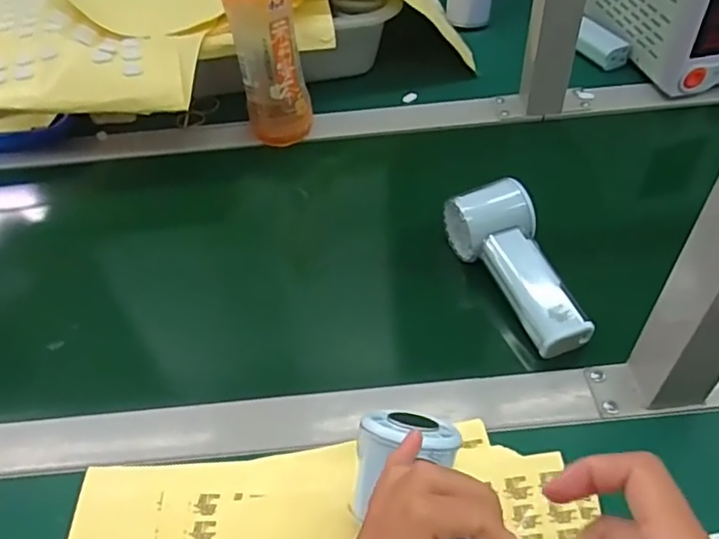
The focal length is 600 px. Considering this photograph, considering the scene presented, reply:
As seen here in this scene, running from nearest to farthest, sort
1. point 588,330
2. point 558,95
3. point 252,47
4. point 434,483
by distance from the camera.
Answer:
point 434,483 < point 588,330 < point 252,47 < point 558,95

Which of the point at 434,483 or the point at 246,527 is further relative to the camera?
the point at 246,527

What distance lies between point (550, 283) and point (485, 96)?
0.296 m

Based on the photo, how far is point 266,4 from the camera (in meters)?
0.519

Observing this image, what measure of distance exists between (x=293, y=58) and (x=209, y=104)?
0.506 feet

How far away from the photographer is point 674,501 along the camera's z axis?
0.222 m

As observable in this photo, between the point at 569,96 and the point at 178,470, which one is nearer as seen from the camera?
the point at 178,470

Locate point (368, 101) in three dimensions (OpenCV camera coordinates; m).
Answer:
(0.010, -0.187, 0.669)

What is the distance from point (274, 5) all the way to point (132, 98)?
15.4 cm

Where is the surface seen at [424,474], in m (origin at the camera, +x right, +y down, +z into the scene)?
(0.027, 0.084, 0.247)

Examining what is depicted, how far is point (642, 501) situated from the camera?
0.744ft

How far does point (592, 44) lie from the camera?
656mm

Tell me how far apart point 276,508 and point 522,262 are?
250 mm

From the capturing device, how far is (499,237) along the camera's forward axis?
0.475 meters

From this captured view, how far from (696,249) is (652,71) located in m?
0.391

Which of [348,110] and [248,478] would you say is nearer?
[248,478]

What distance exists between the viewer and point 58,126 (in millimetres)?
655

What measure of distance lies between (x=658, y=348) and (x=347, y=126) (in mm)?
387

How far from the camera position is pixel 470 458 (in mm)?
390

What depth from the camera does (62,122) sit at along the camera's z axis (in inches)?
25.77

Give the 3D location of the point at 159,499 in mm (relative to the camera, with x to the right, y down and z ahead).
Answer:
(-126, 146, 380)

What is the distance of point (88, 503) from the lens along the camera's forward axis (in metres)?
0.382

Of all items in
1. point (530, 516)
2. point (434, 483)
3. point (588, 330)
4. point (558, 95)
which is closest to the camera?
point (434, 483)
